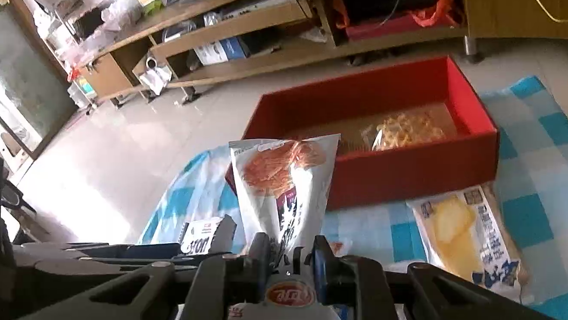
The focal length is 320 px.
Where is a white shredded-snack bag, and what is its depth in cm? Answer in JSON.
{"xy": [281, 177], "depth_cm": 15.9}
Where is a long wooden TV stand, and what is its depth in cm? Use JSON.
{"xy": [499, 4], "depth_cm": 58.4}
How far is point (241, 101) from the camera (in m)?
1.160
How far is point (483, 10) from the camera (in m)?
0.619
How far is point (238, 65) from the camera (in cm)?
109.2
